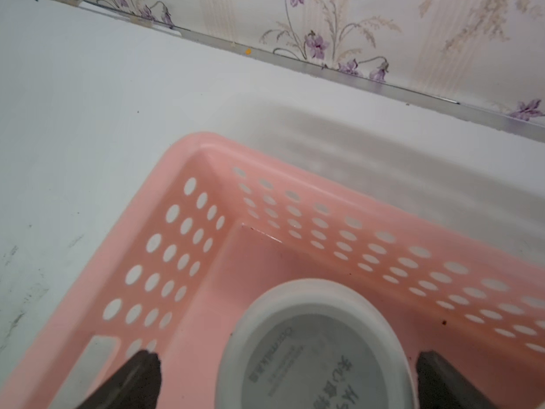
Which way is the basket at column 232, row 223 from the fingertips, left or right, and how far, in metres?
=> Taken left-right from the claw, the basket is located 0.034 m left.
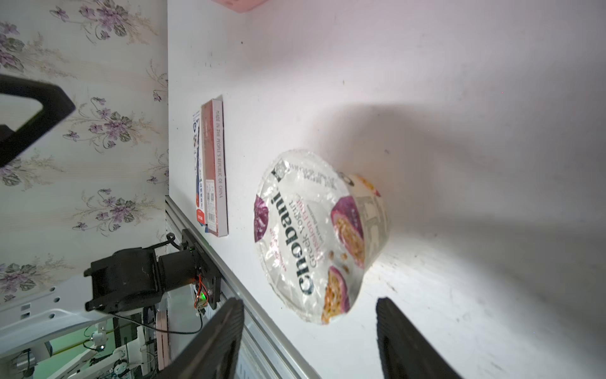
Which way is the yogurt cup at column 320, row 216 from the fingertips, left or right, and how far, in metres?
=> Taken left-right from the claw, the yogurt cup is located 0.007 m right.
